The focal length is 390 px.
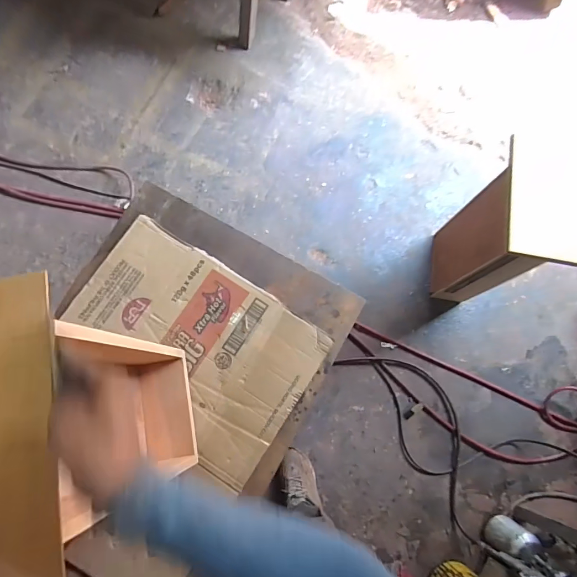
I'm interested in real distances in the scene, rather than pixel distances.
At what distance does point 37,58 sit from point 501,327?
6.984 feet

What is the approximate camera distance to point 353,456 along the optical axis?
1279 millimetres

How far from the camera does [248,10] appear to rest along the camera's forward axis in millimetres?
1619

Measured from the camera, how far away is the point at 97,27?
1710 mm

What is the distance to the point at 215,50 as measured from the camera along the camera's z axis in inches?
68.58

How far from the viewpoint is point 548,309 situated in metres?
1.487

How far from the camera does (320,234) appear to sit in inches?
59.27

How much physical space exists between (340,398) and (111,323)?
81.7cm

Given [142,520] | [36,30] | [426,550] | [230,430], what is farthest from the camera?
[36,30]

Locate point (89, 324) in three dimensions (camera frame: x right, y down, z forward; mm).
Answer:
(-475, 88, 906)

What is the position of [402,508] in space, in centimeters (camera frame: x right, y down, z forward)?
(38.2, 74.3, 123.9)

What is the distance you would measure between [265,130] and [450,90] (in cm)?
91.6

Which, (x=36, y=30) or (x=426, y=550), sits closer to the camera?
(x=426, y=550)

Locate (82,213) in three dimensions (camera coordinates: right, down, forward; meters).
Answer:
(-0.772, -0.274, 1.461)

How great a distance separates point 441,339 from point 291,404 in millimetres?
794

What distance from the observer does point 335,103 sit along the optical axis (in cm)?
172.3

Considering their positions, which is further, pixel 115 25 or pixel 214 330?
pixel 115 25

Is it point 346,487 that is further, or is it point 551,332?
point 551,332

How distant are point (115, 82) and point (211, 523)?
184.8 cm

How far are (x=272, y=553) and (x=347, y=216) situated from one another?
1365 millimetres

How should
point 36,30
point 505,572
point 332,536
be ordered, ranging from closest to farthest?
point 332,536 < point 505,572 < point 36,30

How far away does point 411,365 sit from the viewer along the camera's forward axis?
53.43 inches

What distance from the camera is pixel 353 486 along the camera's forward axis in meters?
1.257
